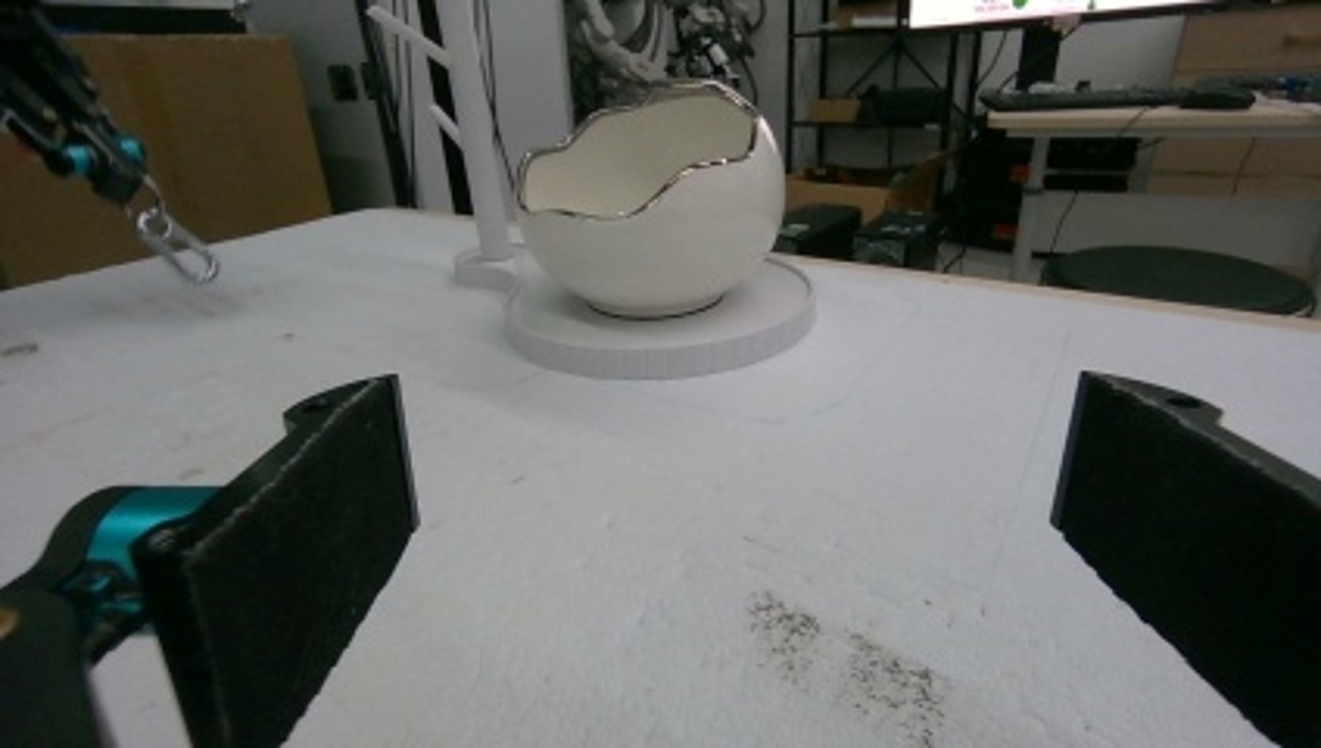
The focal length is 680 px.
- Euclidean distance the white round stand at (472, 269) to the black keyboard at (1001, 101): 48.2 inches
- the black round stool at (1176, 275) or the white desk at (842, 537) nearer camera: the white desk
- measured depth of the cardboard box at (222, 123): 58.8 inches
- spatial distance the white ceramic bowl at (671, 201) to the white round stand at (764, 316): 3.0 inches
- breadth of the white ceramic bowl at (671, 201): 4.7 inches
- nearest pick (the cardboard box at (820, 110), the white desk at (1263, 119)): the white desk
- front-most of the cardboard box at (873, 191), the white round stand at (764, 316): the white round stand
